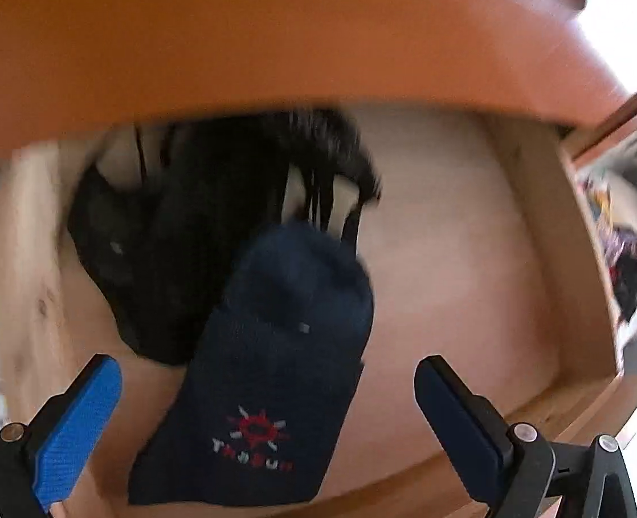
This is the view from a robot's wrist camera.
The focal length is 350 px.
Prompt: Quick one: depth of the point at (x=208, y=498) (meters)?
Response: 0.139 m

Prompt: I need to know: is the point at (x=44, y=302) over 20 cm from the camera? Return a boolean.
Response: false

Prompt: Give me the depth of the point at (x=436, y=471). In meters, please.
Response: 0.187 m

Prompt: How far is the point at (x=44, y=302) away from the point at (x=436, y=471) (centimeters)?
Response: 24.4 cm

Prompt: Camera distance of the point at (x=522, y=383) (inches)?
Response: 9.1 in

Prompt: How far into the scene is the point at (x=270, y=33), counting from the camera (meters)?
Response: 0.074 m

